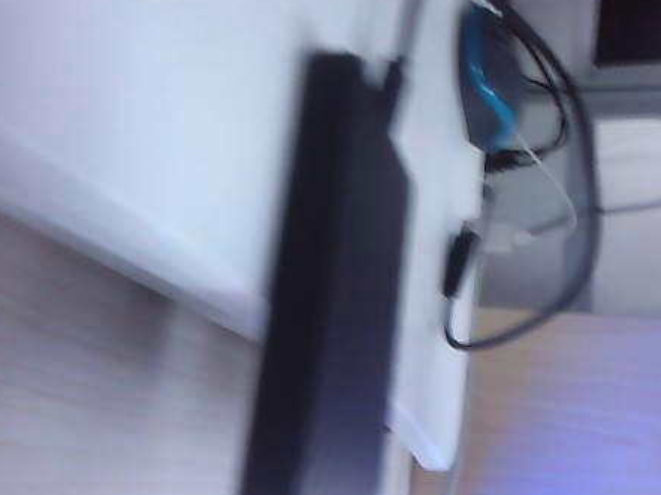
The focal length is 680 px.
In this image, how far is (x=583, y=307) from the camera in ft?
2.415

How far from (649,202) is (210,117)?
73.5 centimetres

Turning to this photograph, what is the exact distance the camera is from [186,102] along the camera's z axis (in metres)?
0.119

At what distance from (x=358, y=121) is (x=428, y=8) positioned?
0.590ft

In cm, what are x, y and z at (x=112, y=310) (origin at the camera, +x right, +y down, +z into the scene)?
(-6.0, 1.8, 19.4)

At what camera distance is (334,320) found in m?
0.155

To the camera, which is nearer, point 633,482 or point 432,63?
point 432,63

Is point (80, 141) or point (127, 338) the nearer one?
point (80, 141)

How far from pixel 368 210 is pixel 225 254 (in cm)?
5.9

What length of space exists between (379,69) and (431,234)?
0.401ft

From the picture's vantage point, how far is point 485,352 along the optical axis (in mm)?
631

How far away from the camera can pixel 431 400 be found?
352mm

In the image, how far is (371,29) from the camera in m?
0.230

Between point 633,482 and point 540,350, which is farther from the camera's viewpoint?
point 540,350

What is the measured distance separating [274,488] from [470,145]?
1.244ft

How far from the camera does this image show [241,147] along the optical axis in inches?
5.47

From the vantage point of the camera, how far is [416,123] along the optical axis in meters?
0.303

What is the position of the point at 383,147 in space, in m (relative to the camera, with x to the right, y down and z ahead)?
(0.015, -0.029, 0.196)

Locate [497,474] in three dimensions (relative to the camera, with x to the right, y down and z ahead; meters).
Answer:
(0.149, 0.204, 0.592)

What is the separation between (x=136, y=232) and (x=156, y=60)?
0.027m

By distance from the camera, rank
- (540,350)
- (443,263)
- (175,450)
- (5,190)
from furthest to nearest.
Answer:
1. (540,350)
2. (443,263)
3. (175,450)
4. (5,190)

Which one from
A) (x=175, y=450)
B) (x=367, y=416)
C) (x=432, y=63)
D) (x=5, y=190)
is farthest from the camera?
(x=432, y=63)

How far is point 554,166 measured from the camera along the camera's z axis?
0.790 metres
